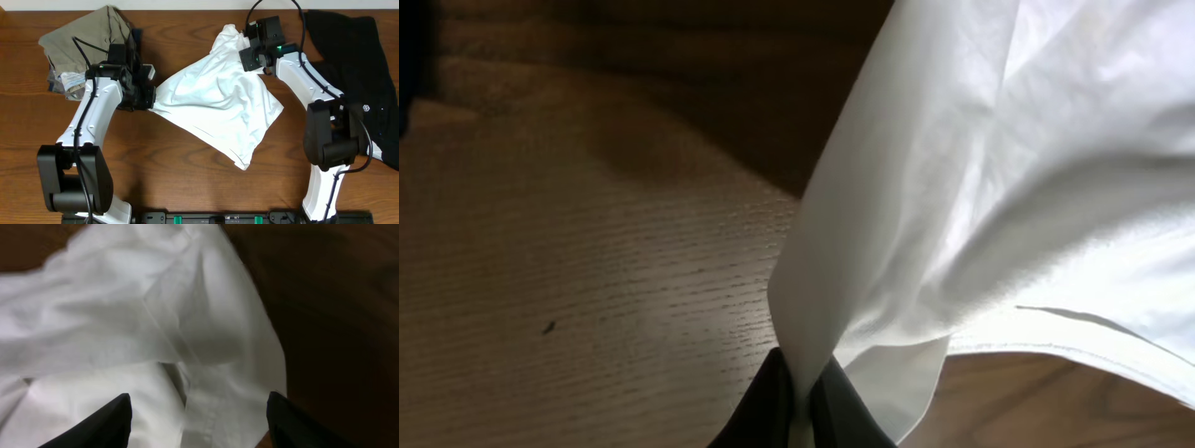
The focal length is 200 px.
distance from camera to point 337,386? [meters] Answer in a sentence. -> I'd say 0.174 metres.
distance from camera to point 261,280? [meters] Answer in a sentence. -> I'd say 0.181 metres.
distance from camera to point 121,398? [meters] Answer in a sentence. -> I'd say 0.084 metres.
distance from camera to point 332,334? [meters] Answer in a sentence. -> I'd say 0.179 metres.
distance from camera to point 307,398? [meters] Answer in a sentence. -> I'd say 0.171 metres.
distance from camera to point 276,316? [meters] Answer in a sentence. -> I'd say 0.178 metres.
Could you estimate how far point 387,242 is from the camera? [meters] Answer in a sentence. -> That's 0.193 metres.
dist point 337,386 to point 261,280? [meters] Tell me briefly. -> 0.114 metres or so.
